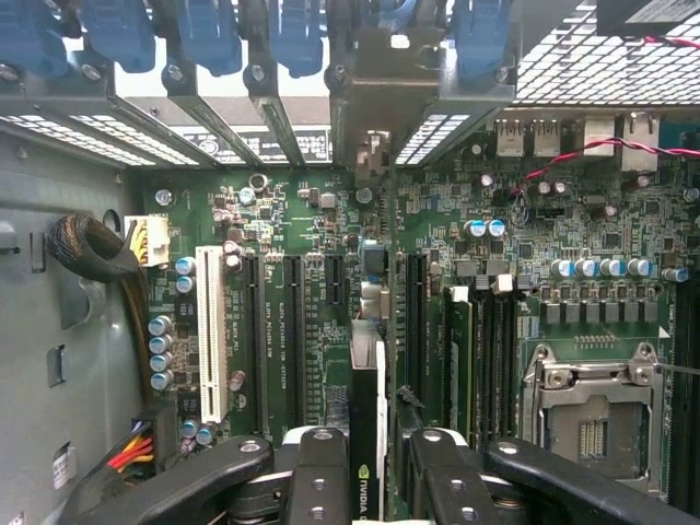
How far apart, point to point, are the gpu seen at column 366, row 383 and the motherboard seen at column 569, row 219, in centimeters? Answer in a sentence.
The gpu seen at column 366, row 383 and the motherboard seen at column 569, row 219 sit about 15.9 cm from each other.
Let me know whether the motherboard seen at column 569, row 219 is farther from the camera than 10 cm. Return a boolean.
true
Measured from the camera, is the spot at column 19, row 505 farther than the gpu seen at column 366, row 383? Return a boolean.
true
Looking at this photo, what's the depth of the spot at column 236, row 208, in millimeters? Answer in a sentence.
The z-distance from the camera to the spot at column 236, row 208 is 216 mm.
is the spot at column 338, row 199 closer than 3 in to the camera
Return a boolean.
false
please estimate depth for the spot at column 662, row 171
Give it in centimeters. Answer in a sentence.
Measured from the camera, the spot at column 662, row 171 is 22.1 cm away.
